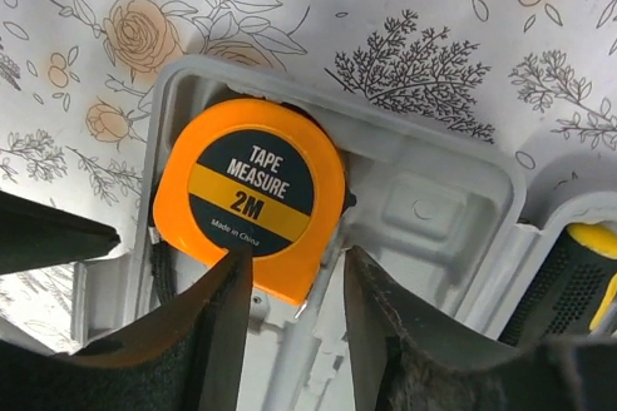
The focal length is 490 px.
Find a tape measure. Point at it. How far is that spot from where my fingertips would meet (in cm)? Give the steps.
Where the fingertips would meet: pixel (296, 256), depth ≈ 14.9 cm
Tape measure: pixel (253, 173), depth ≈ 15.4 cm
Ahead = object depth - fingertip depth = 15.4 - 14.9 = 0.5 cm
Right of the fingertips ≈ -1.3 cm
Down from the fingertips ≈ -2.5 cm
Distance = √(ahead² + right² + down²) = √(0.5² + (-1.3)² + (-2.5)²) = 2.9 cm
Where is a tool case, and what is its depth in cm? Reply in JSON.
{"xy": [440, 217], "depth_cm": 16.8}
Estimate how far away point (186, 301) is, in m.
0.098
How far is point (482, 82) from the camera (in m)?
0.156
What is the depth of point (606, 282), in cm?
14.5
